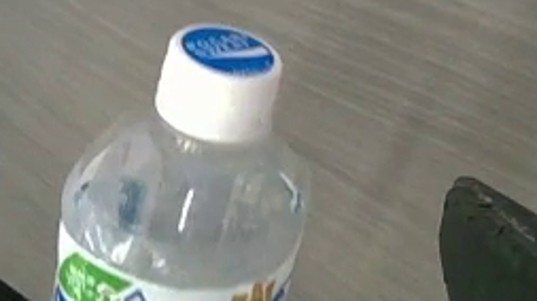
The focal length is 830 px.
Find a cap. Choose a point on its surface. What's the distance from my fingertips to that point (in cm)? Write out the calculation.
Where the fingertips would meet: pixel (208, 188), depth ≈ 14.9 cm
Cap: pixel (221, 81), depth ≈ 20.2 cm
Forward = object depth − fingertip depth = 20.2 − 14.9 = 5.3 cm
Right of the fingertips ≈ 0.2 cm
Down from the fingertips ≈ -2.0 cm
Straight-line distance = √(forward² + right² + down²) = √(5.3² + 0.2² + (-2.0)²) = 5.7 cm
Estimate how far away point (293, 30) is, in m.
0.446
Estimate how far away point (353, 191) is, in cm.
40.6
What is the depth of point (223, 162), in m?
0.211
